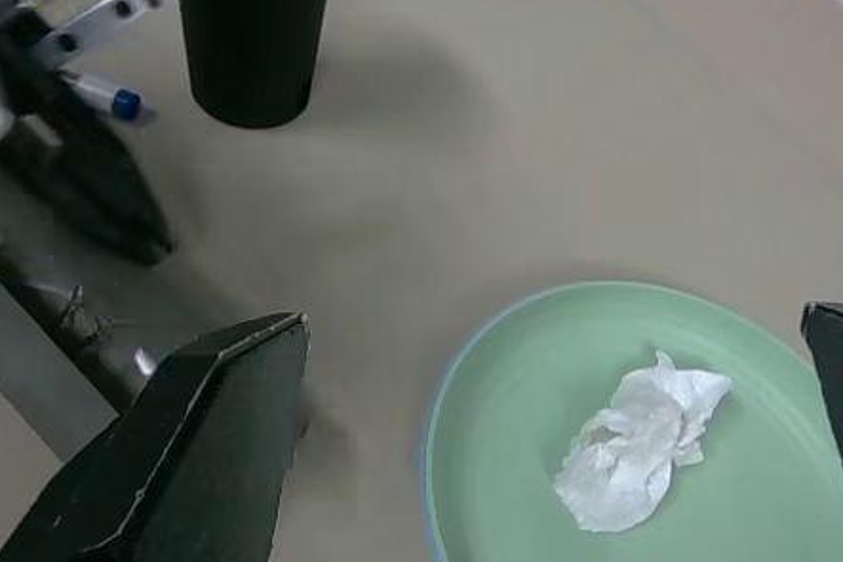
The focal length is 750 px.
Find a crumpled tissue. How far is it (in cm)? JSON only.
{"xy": [642, 442], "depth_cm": 28.9}
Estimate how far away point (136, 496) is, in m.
0.062
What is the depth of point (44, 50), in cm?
20.6
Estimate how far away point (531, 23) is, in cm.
48.2
